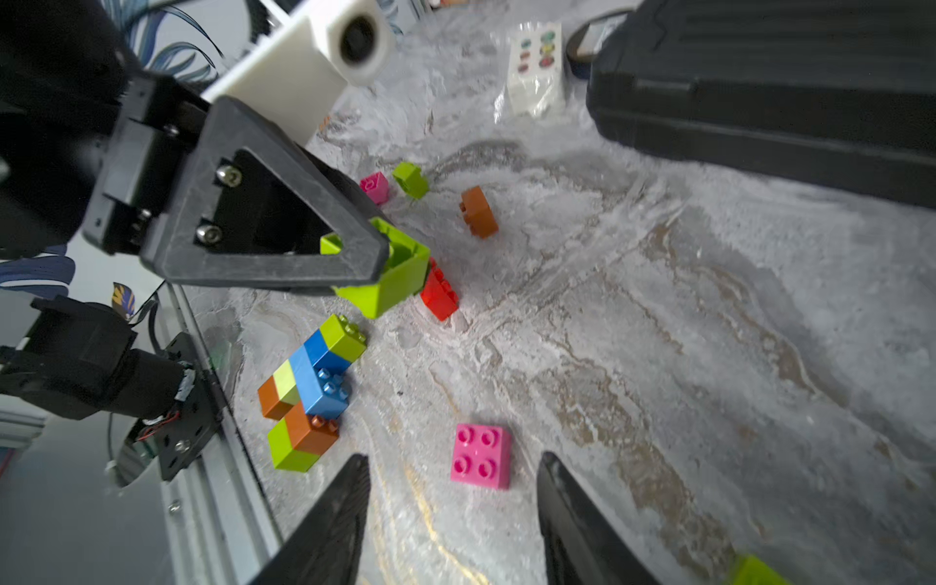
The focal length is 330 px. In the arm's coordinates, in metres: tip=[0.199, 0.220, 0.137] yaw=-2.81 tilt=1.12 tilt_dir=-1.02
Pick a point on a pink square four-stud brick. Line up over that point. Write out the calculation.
Pink square four-stud brick: at (480, 456)
Going straight down, the gripper lands at: (545, 504)
Gap right in the picture ≈ -0.032 m
Gap up in the picture ≈ 0.023 m
Picture right, in the arm's axes = (cos(yaw), sin(yaw)) = (cos(-2.81), sin(-2.81)) = (-0.946, -0.326)
Picture up, in the arm's axes = (-sin(yaw), cos(yaw)) = (0.326, -0.946)
Move = gap right × picture right + gap up × picture up = -0.032 × (-0.946, -0.326) + 0.023 × (0.326, -0.946) = (0.038, -0.011) m
New position = tip + move = (0.199, 0.220) + (0.038, -0.011) = (0.237, 0.209) m
Distance to move = √(0.038² + (-0.011)²) = 0.040 m
Already lined up (within 0.02 m)? 0.040 ≥ 0.02, so no
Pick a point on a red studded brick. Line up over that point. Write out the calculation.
Red studded brick: at (438, 294)
Going straight down, the gripper lands at: (545, 504)
Gap right in the picture ≈ -0.059 m
Gap up in the picture ≈ 0.135 m
Picture right, in the arm's axes = (cos(yaw), sin(yaw)) = (cos(-2.81), sin(-2.81)) = (-0.946, -0.326)
Picture up, in the arm's axes = (-sin(yaw), cos(yaw)) = (0.326, -0.946)
Move = gap right × picture right + gap up × picture up = -0.059 × (-0.946, -0.326) + 0.135 × (0.326, -0.946) = (0.100, -0.108) m
New position = tip + move = (0.199, 0.220) + (0.100, -0.108) = (0.299, 0.112) m
Distance to move = √(0.100² + (-0.108)²) = 0.147 m
Already lined up (within 0.02 m)? 0.147 ≥ 0.02, so no
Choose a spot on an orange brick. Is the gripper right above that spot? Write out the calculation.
Orange brick: at (478, 213)
Going straight down, the gripper lands at: (545, 504)
Gap right in the picture ≈ -0.022 m
Gap up in the picture ≈ 0.203 m
Picture right, in the arm's axes = (cos(yaw), sin(yaw)) = (cos(-2.81), sin(-2.81)) = (-0.946, -0.326)
Picture up, in the arm's axes = (-sin(yaw), cos(yaw)) = (0.326, -0.946)
Move = gap right × picture right + gap up × picture up = -0.022 × (-0.946, -0.326) + 0.203 × (0.326, -0.946) = (0.087, -0.185) m
New position = tip + move = (0.199, 0.220) + (0.087, -0.185) = (0.286, 0.035) m
Distance to move = √(0.087² + (-0.185)²) = 0.204 m
Lined up (within 0.02 m)? 0.204 ≥ 0.02, so no
